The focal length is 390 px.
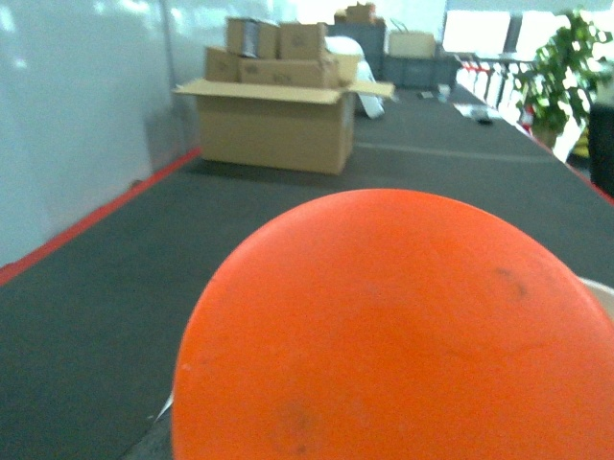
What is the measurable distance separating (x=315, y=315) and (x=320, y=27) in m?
1.103

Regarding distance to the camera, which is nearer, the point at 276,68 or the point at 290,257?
the point at 290,257

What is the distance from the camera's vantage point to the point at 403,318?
6.5 cm

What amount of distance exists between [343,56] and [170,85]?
0.552 meters

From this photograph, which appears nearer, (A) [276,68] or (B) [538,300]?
(B) [538,300]

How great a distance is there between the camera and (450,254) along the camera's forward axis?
7.2cm

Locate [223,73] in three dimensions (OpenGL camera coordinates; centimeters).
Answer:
(-28.1, 50.1, -116.3)

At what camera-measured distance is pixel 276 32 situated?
111.1 centimetres

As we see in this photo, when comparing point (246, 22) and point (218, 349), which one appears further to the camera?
point (246, 22)

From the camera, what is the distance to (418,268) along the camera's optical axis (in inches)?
2.74

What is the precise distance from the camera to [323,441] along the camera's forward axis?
0.057 meters

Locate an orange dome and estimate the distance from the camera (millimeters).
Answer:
(399, 331), 64 millimeters

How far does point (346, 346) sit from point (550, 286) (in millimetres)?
38

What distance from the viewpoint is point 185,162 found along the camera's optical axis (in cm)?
127.2

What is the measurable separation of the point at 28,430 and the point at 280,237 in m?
0.535

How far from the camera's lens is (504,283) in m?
0.068

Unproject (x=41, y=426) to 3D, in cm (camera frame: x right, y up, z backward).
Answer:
(-31.8, -21.8, -44.6)

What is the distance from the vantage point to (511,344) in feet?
0.202
